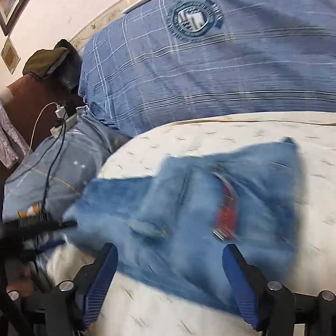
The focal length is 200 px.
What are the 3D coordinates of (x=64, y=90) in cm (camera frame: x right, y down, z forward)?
(-54.1, -42.9, 89.4)

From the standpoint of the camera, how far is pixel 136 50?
21.12 inches

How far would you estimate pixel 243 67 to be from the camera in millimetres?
404

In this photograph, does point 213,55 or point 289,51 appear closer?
point 289,51

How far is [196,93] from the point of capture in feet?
1.611

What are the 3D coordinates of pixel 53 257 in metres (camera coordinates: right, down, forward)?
(-0.236, 0.176, 0.327)

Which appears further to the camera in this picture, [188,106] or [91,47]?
[91,47]

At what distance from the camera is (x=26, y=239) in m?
0.177

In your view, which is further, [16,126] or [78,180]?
[16,126]

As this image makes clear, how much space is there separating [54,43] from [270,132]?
129.3 cm

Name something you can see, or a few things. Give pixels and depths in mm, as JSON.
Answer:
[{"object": "blue checked pillow", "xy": [230, 70], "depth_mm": 424}]

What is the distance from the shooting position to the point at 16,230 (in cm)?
15.9

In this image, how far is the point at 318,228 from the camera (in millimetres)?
178

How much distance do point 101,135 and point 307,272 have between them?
2.199ft

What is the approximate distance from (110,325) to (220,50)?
0.584m

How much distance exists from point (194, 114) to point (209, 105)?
51mm

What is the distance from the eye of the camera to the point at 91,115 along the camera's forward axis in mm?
706

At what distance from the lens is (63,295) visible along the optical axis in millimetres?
60
